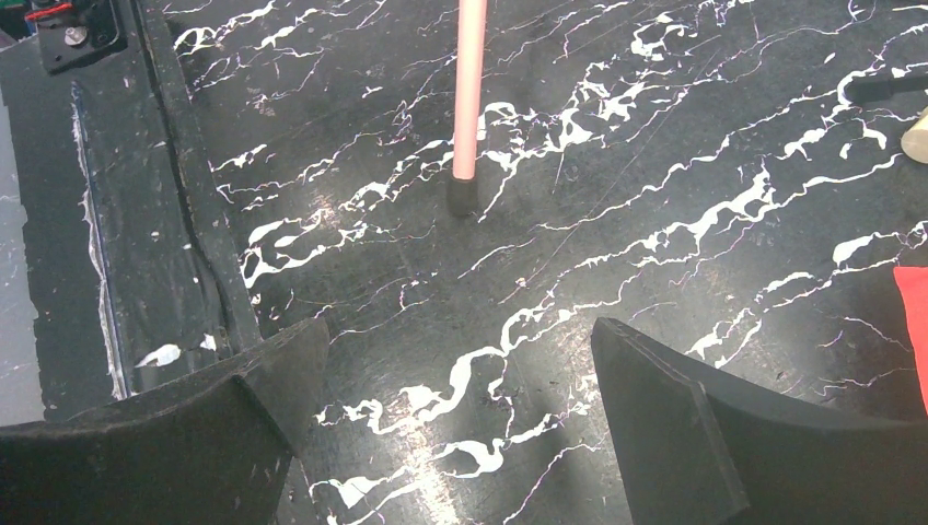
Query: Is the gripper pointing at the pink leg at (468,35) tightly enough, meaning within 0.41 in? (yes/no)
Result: No
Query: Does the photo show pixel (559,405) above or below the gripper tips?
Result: Below
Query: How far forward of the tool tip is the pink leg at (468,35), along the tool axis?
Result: Roughly 15.5 cm
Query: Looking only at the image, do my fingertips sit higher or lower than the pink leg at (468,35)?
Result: Lower
